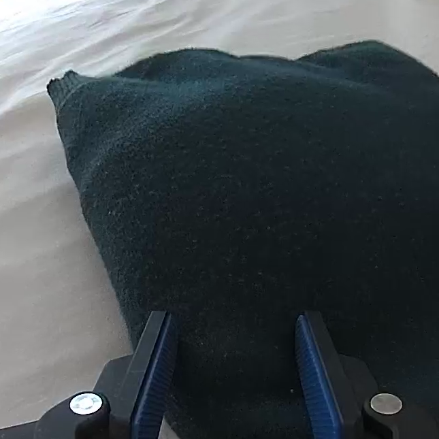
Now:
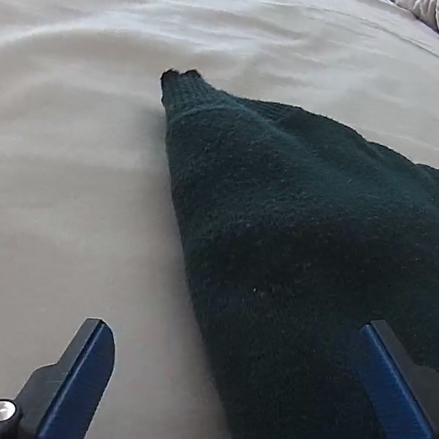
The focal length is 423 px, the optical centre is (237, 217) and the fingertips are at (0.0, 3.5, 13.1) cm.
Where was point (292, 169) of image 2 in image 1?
[137, 100]
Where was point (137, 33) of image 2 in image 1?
[37, 95]
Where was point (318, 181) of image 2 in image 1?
[164, 98]
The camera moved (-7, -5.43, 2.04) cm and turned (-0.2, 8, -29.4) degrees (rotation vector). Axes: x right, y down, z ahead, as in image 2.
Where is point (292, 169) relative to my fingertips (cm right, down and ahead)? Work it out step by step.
In image 1: (137, 100)
Lens distortion: small
Without the rotation = (137, 100) rotated by (0.2, -8, 29.4) degrees = (149, 44)
Disparity in x = 149 − 292 = -143 px
Pixels from centre = 149 − 237 = -88 px
Depth = (focal length × move right − pixels from centre × move ahead) ÷ disparity = (423 × (-7) − (-88) × 2.04) ÷ (-143) = (-2961 − (-179.52)) ÷ (-143) = -2781.48 ÷ (-143) = 19.5 cm
Right of the camera = (x − centre x) × depth ÷ focal length = (292 − 237) × 19.5 ÷ 423 = 2.5 cm
Down from the camera = (y − centre y) × depth ÷ focal length = (169 − 217) × 19.5 ÷ 423 = -2.2 cm
Offset = (right, down, depth) − fingertips = (2.5, -2.2, 19.5) − (0.0, 3.5, 13.1) = (2.5, -5.7, 6.4) cm
Between the fingers? no
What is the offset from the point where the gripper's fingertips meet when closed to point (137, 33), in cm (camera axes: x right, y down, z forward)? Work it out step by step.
In image 1: (37, 95)
Lens distortion: too large to triangulate
Estimated depth ≈ 26.8 cm
Right of the camera ≈ -6.9 cm
Down from the camera ≈ -12.8 cm
Offset = (right, down, depth) − fingertips = (-6.9, -12.8, 26.8) − (0.0, 3.5, 13.1) = (-6.9, -16.3, 13.7) cm
Between the fingers? no
